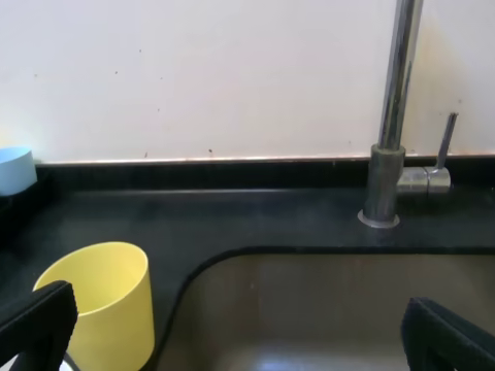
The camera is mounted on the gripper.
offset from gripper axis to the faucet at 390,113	right by 17 centimetres; down by 3 centimetres
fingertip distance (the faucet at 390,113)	36 centimetres
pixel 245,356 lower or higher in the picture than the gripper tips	lower
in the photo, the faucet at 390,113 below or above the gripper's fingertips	above
